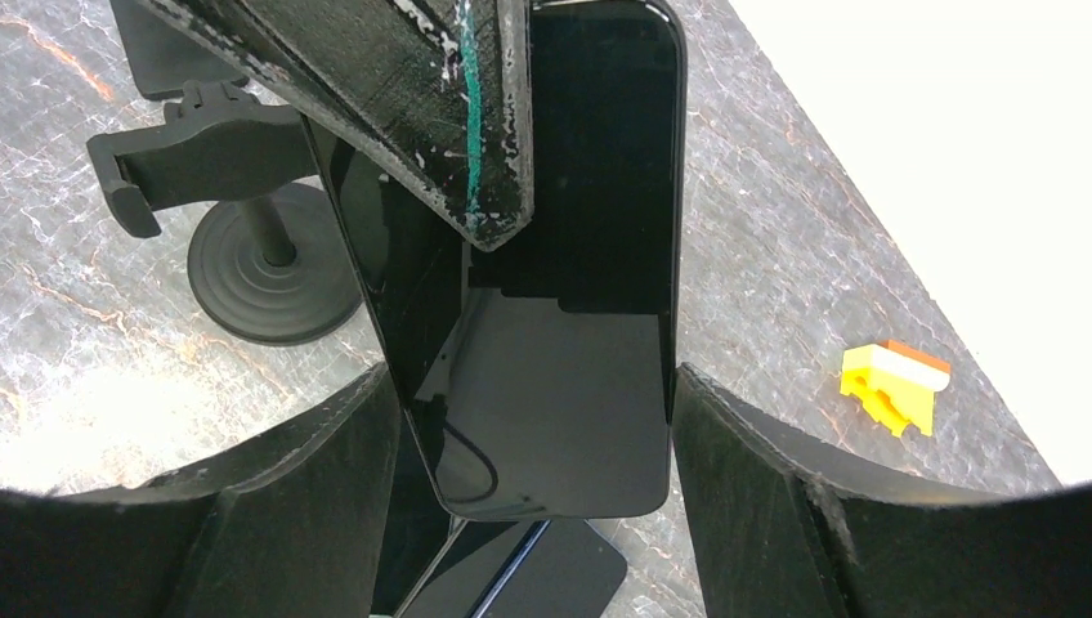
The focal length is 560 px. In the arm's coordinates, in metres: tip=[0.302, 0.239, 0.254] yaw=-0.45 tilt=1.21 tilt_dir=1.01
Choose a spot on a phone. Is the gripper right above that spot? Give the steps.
Phone: pixel (524, 328)
Where the gripper would land: (537, 373)
Error right in the picture ≈ -0.010 m
Error up in the picture ≈ 0.005 m
Picture right, in the arm's axes = (cos(yaw), sin(yaw)) = (cos(-0.45), sin(-0.45)) = (0.900, -0.435)
Picture up, in the arm's axes = (-sin(yaw), cos(yaw)) = (0.435, 0.900)
Move = error right · picture right + error up · picture up = -0.010 · (0.900, -0.435) + 0.005 · (0.435, 0.900) = (-0.007, 0.009) m
New position = tip + move = (0.302, 0.239) + (-0.007, 0.009) = (0.295, 0.248) m
Distance to move = √((-0.007)² + 0.009²) = 0.011 m
Lined up (within 0.02 m)? 0.011 < 0.02, so yes
